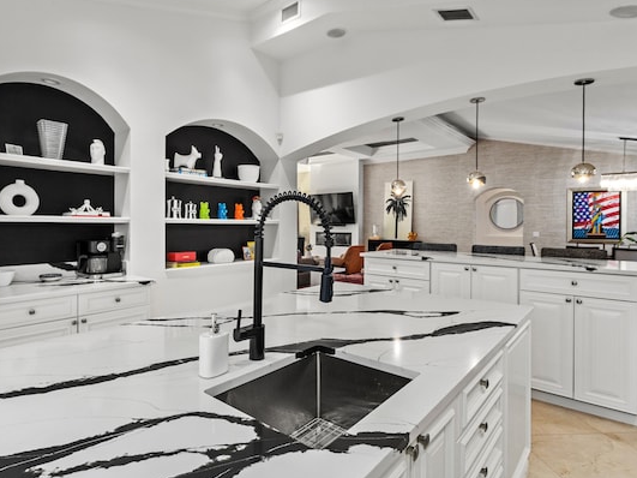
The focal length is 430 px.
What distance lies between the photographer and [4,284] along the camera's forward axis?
9.14 ft

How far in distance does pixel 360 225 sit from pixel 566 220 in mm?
4465

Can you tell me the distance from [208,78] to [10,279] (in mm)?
2396

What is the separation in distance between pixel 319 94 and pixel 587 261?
9.41 ft

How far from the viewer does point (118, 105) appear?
329 centimetres

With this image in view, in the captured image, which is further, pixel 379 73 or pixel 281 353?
pixel 379 73

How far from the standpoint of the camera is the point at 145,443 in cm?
79

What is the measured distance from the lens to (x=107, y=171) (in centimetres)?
330

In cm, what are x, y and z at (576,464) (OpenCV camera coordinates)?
(150, 131, 257)

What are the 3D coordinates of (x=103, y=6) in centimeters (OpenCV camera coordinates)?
(-166, -180, 319)

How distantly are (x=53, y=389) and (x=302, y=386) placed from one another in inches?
28.0

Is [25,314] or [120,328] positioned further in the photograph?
[25,314]

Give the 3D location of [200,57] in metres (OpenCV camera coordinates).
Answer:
(-1.10, -1.70, 3.91)

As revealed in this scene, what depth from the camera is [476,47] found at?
3.48 m

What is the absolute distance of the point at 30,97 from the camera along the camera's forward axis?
3.05 m

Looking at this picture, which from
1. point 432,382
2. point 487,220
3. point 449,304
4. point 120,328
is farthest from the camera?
point 487,220

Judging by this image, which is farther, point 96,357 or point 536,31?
point 536,31

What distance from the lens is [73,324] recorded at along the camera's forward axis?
8.97 feet

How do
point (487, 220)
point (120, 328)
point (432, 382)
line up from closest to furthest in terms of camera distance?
point (432, 382) < point (120, 328) < point (487, 220)

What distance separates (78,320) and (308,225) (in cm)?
953

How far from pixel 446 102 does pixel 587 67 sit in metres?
0.99

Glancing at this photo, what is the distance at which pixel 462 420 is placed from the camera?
1283 mm

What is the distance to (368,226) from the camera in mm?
11071
